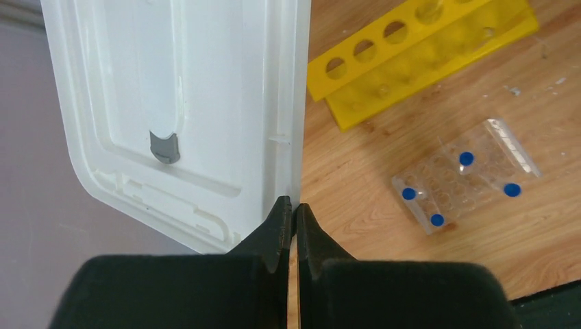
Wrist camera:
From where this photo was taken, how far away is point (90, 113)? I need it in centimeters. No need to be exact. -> 21cm
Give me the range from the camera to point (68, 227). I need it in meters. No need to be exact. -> 0.38m
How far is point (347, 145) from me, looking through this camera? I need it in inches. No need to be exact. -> 16in
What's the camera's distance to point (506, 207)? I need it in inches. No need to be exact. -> 14in
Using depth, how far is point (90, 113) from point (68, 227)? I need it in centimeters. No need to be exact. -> 24cm
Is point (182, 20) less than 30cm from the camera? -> yes
